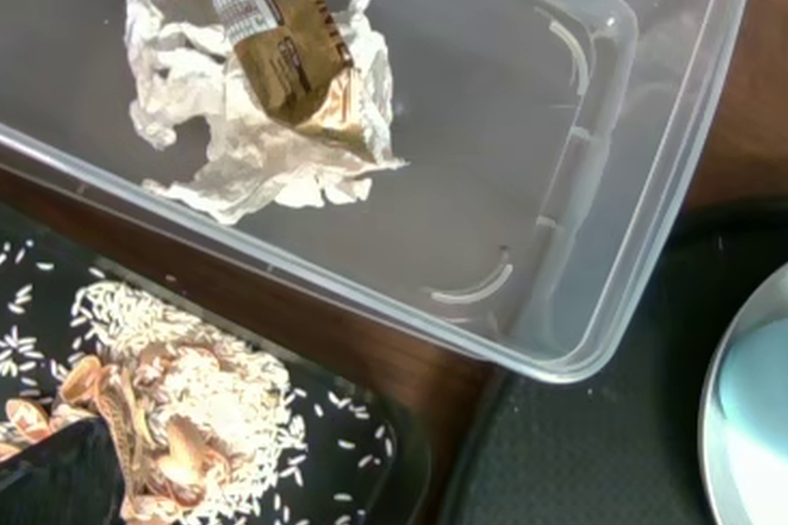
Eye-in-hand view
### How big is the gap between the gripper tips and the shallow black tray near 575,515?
24.0 centimeters

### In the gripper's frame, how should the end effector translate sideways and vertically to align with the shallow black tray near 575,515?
4.9 centimeters to the right, 18.5 centimeters down

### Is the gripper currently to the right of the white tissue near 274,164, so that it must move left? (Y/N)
Y

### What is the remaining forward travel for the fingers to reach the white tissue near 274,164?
17.3 centimeters

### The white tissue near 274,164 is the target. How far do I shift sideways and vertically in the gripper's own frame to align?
7.1 centimeters to the left, 3.0 centimeters down

